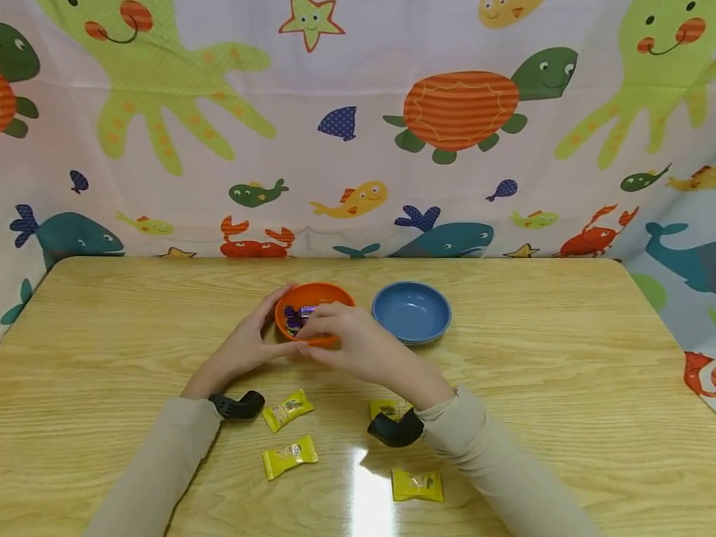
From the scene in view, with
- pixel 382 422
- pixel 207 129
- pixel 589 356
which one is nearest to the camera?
pixel 382 422

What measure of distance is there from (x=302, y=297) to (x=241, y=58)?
0.34 metres

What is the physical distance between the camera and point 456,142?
0.50 metres

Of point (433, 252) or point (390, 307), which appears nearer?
point (390, 307)

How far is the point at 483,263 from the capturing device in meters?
0.70

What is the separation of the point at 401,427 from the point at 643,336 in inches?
17.49

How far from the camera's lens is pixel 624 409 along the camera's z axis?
506 millimetres

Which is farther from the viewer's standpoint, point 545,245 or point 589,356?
point 545,245

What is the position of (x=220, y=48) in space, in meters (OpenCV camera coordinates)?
(-0.145, -0.259, 0.407)

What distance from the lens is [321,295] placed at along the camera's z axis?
0.56 meters

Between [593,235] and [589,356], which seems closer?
[589,356]

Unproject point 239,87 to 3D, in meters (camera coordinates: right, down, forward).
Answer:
(-0.134, -0.228, 0.436)

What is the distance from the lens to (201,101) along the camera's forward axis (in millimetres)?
442

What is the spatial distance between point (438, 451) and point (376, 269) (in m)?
0.36

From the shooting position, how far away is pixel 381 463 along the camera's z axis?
0.46 m

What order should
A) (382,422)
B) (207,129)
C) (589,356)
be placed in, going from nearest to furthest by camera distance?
(382,422) → (207,129) → (589,356)

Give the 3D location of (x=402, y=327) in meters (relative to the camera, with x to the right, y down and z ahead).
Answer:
(0.065, 0.094, 0.552)

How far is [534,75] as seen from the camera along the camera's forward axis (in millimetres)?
444

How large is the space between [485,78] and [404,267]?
0.35 m

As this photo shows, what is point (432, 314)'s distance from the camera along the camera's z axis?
565mm

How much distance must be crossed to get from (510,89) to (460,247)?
29.8 centimetres

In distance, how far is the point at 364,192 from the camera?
0.56m

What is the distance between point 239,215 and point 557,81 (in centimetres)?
45.7
